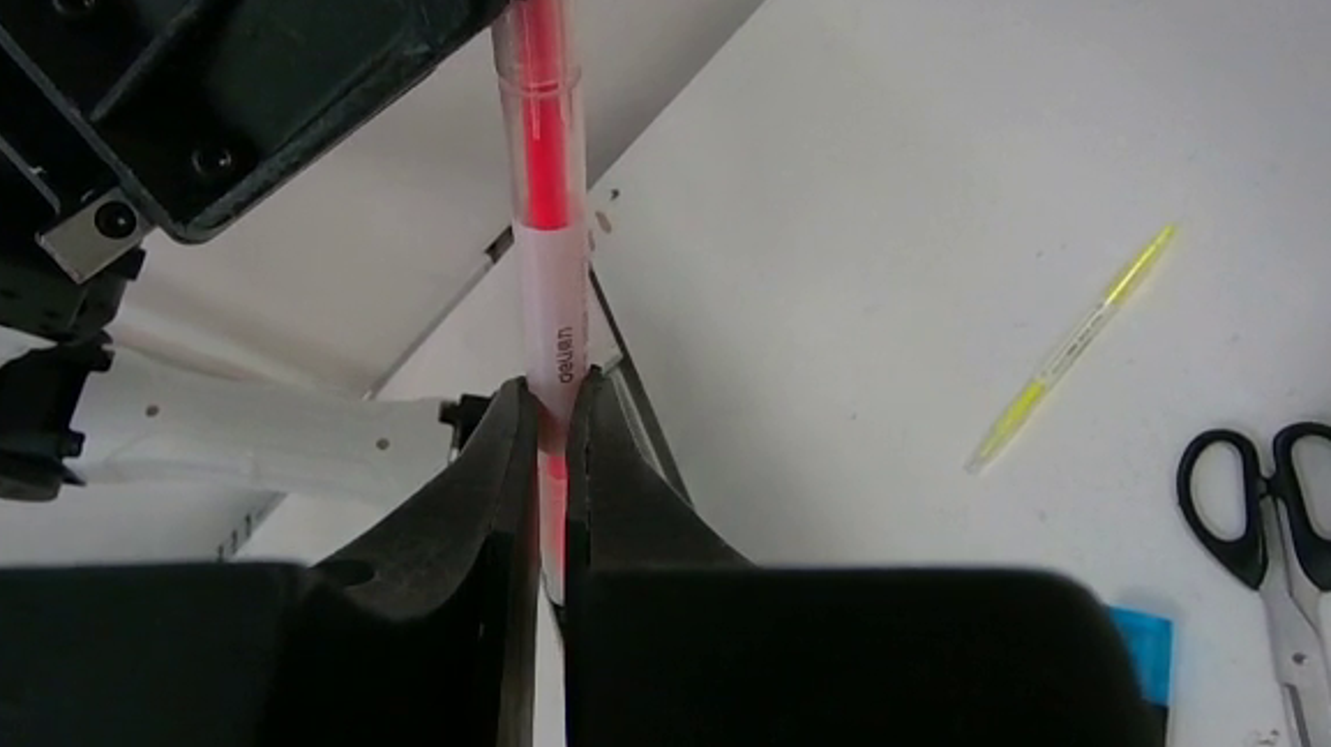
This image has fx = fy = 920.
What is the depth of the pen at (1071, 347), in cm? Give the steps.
Actual span ≈ 14.9 cm
Endpoints: (969, 471), (1173, 224)
Apparent span = sqrt((1173 - 969)^2 + (471 - 224)^2) = 320 px
Depth = focal length * actual span / apparent span = 920 * 14.9 / 320 = 42.8 cm
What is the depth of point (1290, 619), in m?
0.331
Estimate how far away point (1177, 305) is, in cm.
40.3
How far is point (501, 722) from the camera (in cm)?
6.4
